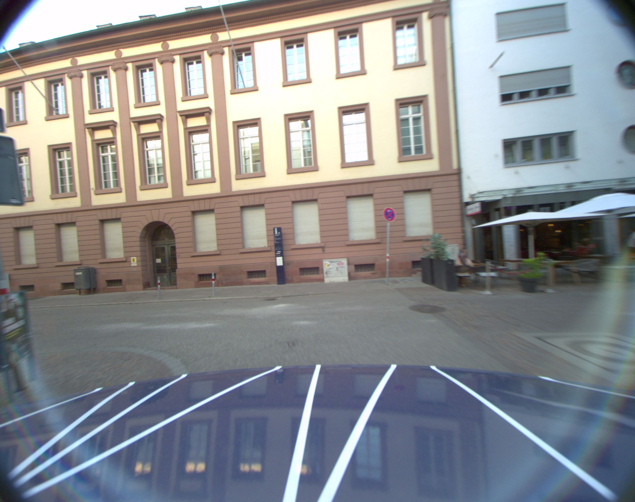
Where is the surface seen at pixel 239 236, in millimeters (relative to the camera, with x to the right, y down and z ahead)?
(-4056, -870, 11390)

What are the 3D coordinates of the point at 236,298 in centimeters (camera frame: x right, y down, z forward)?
(-337, 185, 913)

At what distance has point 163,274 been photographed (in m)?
13.7

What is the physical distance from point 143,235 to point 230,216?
5234mm

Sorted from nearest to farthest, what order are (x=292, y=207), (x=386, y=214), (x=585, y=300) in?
(x=585, y=300)
(x=386, y=214)
(x=292, y=207)

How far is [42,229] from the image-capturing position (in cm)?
1254

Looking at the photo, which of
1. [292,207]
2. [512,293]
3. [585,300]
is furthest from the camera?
[292,207]

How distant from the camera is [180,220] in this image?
11.7 metres

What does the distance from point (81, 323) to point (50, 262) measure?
9782 mm

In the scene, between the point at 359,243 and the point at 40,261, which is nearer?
the point at 359,243

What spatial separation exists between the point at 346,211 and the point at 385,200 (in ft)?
6.25

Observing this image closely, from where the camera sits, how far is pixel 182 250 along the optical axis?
1178cm

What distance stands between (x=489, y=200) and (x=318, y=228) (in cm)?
789

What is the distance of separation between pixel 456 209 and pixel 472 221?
2398mm

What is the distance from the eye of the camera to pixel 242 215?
37.9 feet

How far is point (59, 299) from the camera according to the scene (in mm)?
12074

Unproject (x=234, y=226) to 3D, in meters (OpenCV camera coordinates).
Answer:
(-4.30, -1.39, 11.39)

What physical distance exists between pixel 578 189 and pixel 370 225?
9.04 meters

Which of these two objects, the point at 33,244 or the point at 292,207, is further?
the point at 33,244

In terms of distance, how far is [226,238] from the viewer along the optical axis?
37.6 feet

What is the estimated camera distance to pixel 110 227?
12365mm

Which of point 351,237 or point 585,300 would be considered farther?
point 351,237

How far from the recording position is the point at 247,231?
1157 cm
